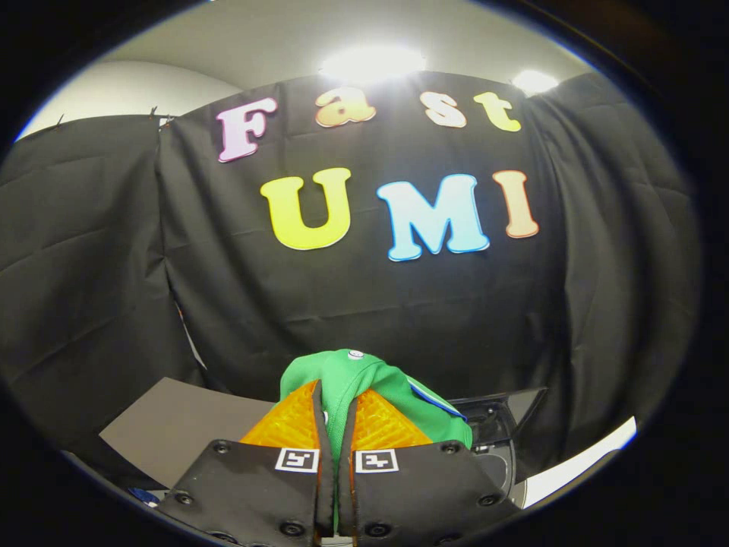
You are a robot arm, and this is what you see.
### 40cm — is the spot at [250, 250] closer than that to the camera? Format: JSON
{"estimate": false}

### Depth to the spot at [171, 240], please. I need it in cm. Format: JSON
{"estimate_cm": 77.7}

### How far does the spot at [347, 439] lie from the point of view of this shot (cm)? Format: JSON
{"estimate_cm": 7.6}

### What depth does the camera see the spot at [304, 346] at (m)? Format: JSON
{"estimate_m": 0.908}

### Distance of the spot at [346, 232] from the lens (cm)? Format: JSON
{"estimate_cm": 82.9}

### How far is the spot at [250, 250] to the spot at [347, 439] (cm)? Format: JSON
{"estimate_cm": 87.7}

